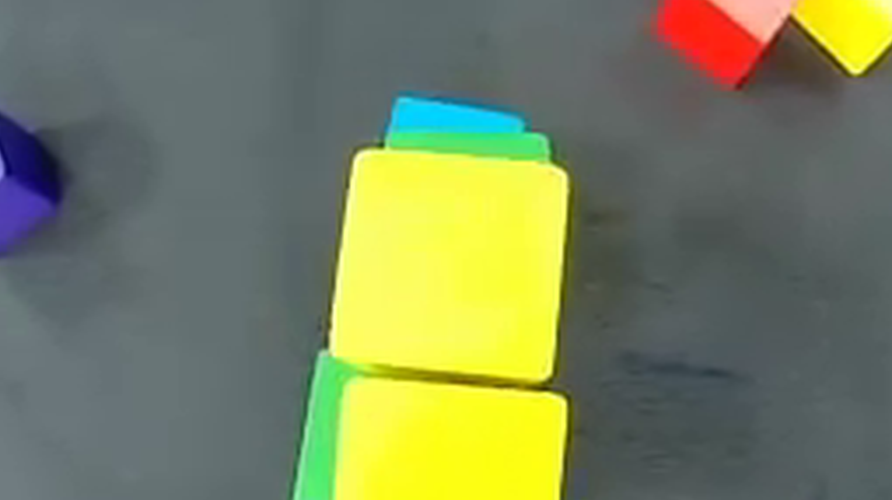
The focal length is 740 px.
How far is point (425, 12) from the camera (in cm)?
20.0
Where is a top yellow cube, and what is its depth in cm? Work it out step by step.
Pixel: (452, 243)
Opposite edges: (342, 254), (561, 276)
Size in pixels = √((561 - 342)² + (276 - 254)²) = 220 px
Real size ≈ 2.7 cm
Depth = focal length × real size / size in pixels = 740 × 2.7 / 220 = 9.1 cm
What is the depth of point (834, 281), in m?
0.19
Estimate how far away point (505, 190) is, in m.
0.09
